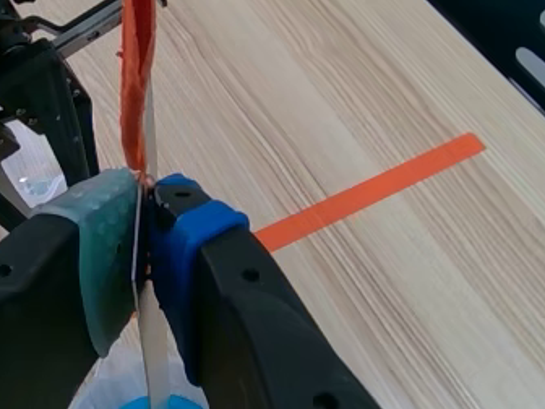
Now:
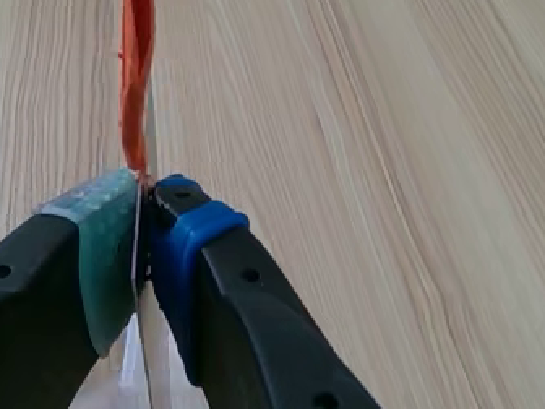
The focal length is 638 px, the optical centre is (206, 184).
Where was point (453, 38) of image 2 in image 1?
out of view
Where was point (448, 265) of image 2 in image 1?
[195, 20]
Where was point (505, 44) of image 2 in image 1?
out of view
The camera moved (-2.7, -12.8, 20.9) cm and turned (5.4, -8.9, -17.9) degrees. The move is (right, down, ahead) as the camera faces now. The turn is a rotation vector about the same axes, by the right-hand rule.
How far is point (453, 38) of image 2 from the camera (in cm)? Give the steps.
Match in image 1: out of view, so can't triangulate
Estimated depth ≈ 51.0 cm
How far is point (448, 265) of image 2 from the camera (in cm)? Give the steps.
Match in image 1: (195, 20)
Lens distortion: small
With the camera's turn undone = (195, 20) rotated by (-5.4, 8.9, 17.9) degrees = (334, 100)
Parallax in y = 100 - 265 = -165 px
Pixels from centre = 100 - 184 = -84 px
Depth = (focal length * move down - pixels from centre * move ahead) / parallax = (638 * (-12.8) - (-84) * 20.9) / (-165) = (-8166.4 - (-1755.6)) / (-165) = -6410.8 / (-165) = 38.9 cm
